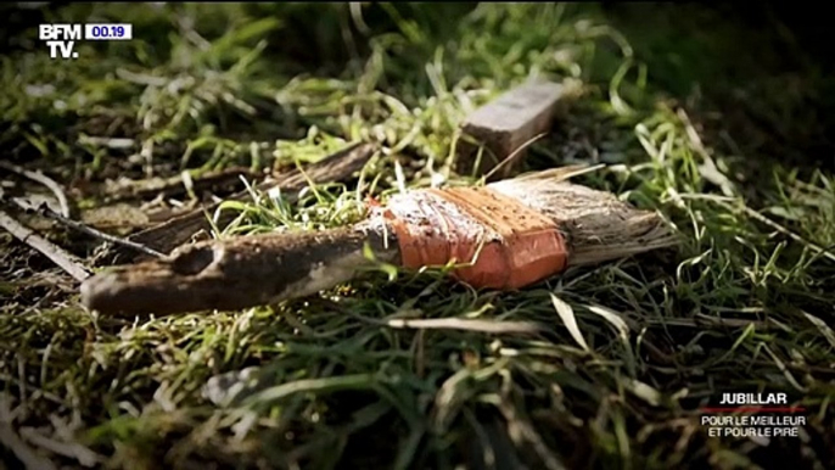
Measured from the camera, the wooden stick at pixel (388, 245) is 59.6 centimetres away.
The distance from the camera to the rusty orange object at pixel (477, 236) is 59.9 centimetres.
Looking through the camera, the wooden plank at pixel (506, 127) is about 72.1 centimetres away.
Seen from the camera, the surface at (237, 298) lies at a depth of 55.4 centimetres.
Relative to the camera, the surface at (117, 326) sits at a depth of 59.4 centimetres.
As the crow flies, the wooden stick at pixel (388, 245) to the wooden plank at pixel (506, 127) is 15.4 centimetres.
The surface at (822, 379) appears at a camera distance of 59.2 centimetres.
